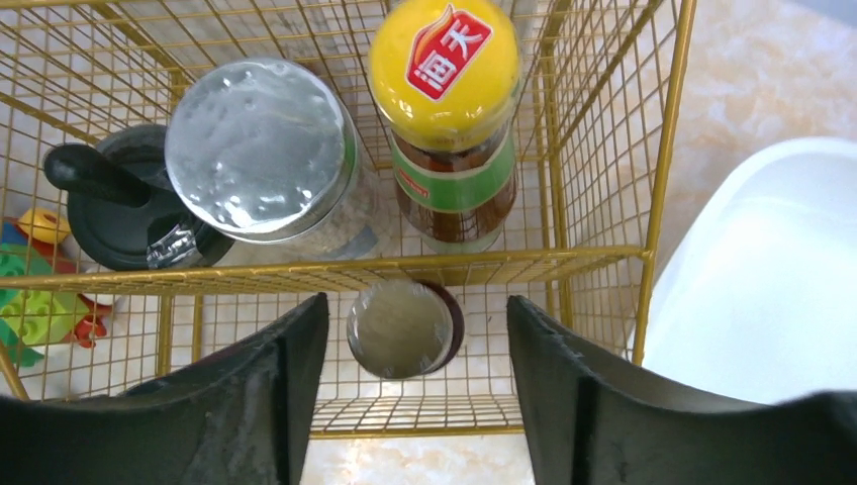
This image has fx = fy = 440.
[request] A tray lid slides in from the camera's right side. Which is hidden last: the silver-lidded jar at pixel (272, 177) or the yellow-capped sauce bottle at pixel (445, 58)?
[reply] the silver-lidded jar
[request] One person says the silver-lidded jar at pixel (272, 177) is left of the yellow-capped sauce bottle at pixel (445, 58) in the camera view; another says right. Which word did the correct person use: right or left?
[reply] left
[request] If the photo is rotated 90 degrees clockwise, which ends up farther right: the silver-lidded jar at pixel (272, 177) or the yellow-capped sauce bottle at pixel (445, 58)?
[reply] the yellow-capped sauce bottle
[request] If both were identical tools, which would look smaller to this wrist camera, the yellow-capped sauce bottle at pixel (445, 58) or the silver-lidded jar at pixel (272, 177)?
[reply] the silver-lidded jar
